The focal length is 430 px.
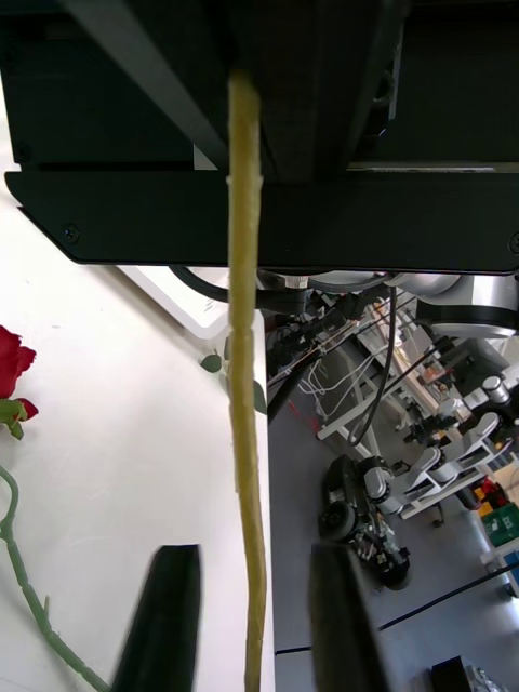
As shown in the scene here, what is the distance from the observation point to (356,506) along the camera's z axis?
7.172ft

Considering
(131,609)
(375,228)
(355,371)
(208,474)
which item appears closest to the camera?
(375,228)

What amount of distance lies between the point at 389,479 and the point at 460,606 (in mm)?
1323

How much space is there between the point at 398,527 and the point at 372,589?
884 mm

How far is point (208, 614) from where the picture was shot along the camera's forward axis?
14.70 inches

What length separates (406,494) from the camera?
2254 mm

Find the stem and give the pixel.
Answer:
(243, 324)

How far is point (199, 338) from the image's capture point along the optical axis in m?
0.706

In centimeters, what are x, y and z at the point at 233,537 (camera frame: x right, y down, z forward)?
(-2.6, 20.9, 46.1)

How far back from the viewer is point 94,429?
16.01 inches

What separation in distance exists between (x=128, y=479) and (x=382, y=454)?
353.4cm

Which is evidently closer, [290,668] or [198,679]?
[198,679]

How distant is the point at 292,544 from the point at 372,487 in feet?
2.146

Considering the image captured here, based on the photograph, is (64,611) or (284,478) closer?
(64,611)

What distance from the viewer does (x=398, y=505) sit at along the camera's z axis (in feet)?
7.488

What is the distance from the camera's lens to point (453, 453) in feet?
7.106

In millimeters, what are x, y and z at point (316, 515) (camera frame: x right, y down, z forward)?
(305, 874, 2185)

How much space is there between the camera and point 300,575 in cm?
177.2
